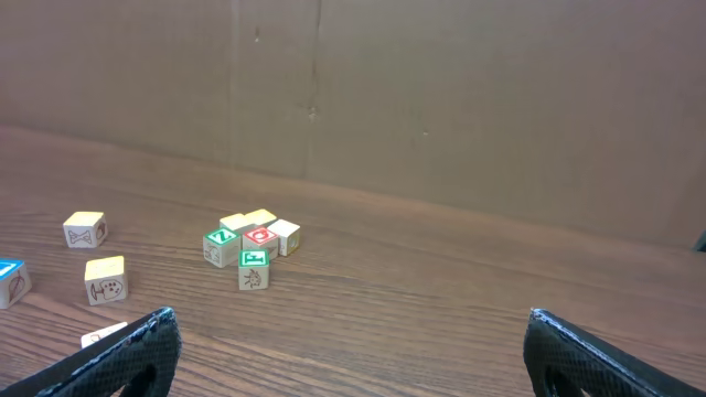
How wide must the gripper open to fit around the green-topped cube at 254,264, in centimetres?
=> 3.0 centimeters
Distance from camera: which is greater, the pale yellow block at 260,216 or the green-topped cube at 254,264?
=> the pale yellow block
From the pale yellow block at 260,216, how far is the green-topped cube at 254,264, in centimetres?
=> 10.3 centimeters
